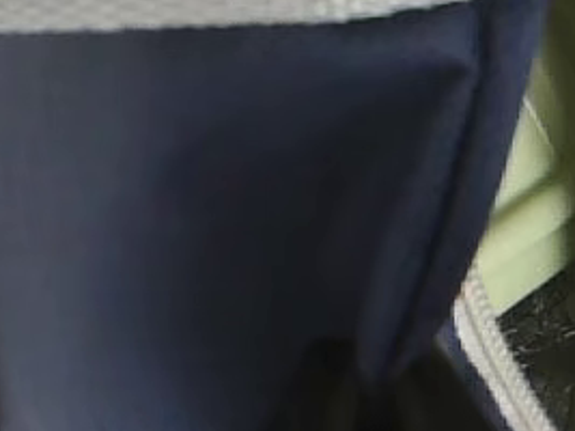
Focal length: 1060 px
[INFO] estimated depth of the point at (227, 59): 109 mm
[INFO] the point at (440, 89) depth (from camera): 101 mm
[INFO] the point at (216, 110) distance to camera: 113 mm
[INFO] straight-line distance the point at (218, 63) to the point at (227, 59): 1 mm
